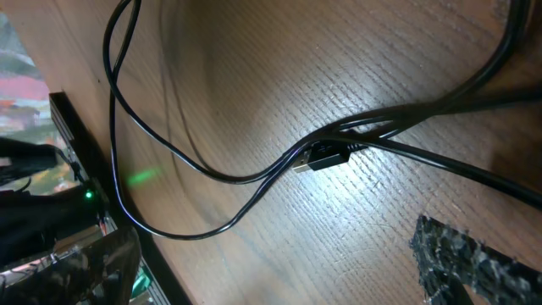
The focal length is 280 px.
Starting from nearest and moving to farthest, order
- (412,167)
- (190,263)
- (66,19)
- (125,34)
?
(412,167)
(125,34)
(190,263)
(66,19)

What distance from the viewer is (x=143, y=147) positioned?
1.041 feet

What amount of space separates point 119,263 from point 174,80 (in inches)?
7.37

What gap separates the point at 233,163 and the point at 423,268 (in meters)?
0.149

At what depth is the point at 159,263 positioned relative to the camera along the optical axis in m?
0.361

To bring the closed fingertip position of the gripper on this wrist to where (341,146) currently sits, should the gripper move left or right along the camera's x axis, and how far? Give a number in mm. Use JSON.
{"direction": "right", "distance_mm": 37}

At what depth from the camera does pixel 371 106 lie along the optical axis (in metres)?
0.129

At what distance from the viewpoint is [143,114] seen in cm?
29.5

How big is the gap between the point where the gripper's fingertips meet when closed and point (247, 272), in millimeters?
162

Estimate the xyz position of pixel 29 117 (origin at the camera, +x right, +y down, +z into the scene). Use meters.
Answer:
(-0.821, -0.117, 0.933)

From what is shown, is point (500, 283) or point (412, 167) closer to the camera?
point (500, 283)

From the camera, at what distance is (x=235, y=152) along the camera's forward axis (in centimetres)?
20.7

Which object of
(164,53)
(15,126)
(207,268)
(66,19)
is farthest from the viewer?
(15,126)

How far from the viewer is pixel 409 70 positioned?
114 millimetres

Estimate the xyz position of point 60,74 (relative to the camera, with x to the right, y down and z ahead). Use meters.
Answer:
(-0.359, -0.133, 0.469)

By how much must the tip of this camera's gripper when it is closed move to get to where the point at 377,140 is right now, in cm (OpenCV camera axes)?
(5.1, -4.0, 3.5)

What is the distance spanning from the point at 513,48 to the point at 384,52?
43mm

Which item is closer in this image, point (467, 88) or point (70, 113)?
point (467, 88)

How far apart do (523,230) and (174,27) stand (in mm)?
243

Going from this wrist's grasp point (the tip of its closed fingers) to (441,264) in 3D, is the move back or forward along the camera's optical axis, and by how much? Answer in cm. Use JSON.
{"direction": "back", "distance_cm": 1.9}

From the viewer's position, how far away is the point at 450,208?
0.385 ft

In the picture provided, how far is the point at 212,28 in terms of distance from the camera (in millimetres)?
187

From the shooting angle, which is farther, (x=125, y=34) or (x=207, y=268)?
(x=207, y=268)

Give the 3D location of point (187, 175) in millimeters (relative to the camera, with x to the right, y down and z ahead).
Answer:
(-78, 24, 265)

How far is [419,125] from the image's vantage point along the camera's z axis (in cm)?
11.7

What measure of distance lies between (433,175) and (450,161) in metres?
0.010

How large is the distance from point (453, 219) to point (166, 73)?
0.767ft
